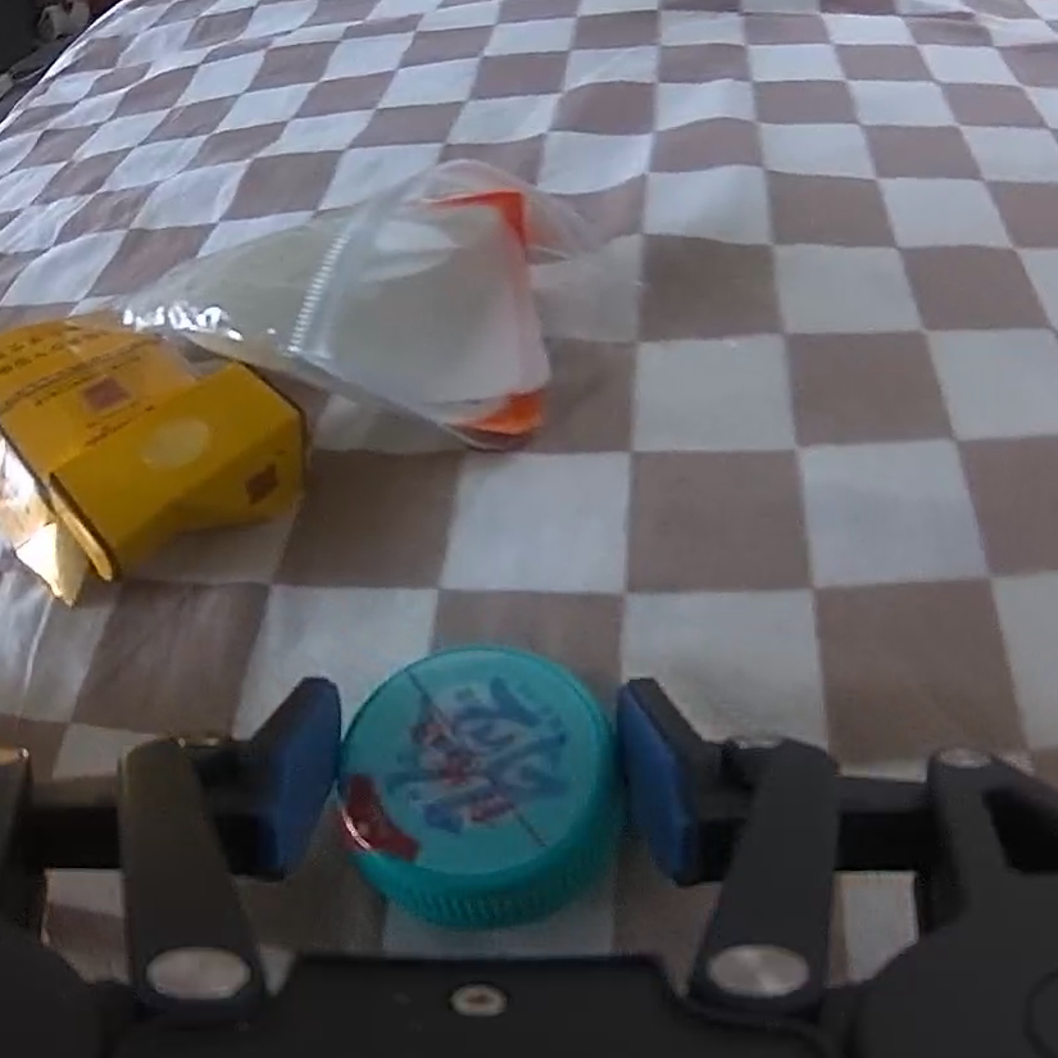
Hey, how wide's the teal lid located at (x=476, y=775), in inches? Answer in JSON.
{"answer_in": 1.6}
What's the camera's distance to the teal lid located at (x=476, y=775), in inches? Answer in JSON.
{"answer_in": 5.2}
